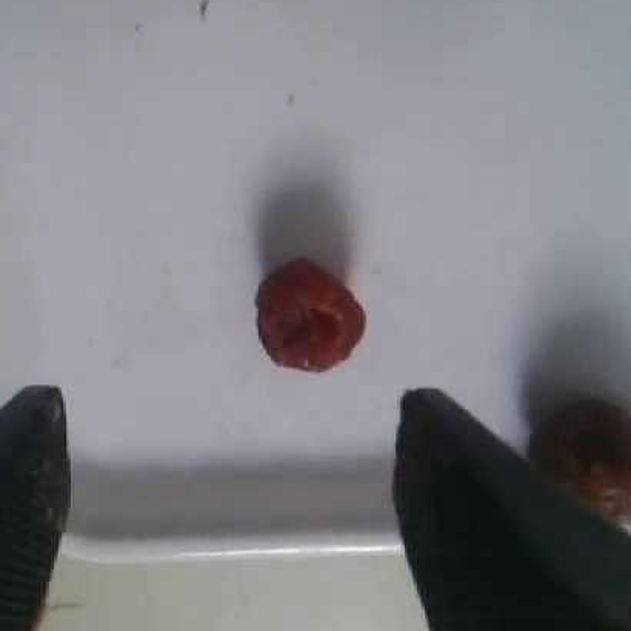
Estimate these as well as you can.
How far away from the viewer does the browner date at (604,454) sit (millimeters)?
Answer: About 165mm.
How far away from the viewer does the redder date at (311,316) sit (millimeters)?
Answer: About 166mm.
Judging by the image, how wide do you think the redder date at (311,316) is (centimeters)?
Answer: Probably around 2.5cm.
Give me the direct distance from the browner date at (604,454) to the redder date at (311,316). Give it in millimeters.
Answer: That's roughly 69mm.
